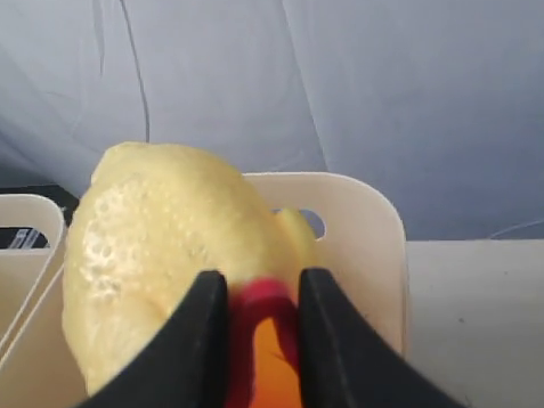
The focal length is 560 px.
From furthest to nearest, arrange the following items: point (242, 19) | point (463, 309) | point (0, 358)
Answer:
point (242, 19) → point (463, 309) → point (0, 358)

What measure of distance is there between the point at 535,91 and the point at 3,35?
50.1 centimetres

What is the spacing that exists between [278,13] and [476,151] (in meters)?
0.214

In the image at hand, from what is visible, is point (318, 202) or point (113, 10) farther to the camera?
point (113, 10)

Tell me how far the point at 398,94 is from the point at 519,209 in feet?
0.554

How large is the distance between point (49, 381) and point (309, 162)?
0.343 meters

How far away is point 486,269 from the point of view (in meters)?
0.407

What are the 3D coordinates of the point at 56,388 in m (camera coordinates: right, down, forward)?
(-0.108, 0.091, 0.289)

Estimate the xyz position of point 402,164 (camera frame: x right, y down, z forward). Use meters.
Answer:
(0.124, -0.038, 0.537)

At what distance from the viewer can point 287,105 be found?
523 millimetres

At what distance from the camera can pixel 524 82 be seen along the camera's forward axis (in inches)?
17.60

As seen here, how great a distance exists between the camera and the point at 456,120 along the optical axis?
48.7 centimetres

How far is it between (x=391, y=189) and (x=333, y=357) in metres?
0.494

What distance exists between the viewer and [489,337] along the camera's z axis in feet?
1.208

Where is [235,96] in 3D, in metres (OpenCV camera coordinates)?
(-0.035, -0.103, 0.531)

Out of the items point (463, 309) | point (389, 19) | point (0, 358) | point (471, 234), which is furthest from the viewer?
point (471, 234)

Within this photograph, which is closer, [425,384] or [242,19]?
[425,384]

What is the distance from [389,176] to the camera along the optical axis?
1.810 ft

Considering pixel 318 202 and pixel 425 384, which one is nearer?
pixel 425 384

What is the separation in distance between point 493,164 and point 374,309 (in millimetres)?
242

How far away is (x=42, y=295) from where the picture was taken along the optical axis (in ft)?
0.935

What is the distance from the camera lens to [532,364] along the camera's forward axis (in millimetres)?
349

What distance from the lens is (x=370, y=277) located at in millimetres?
324
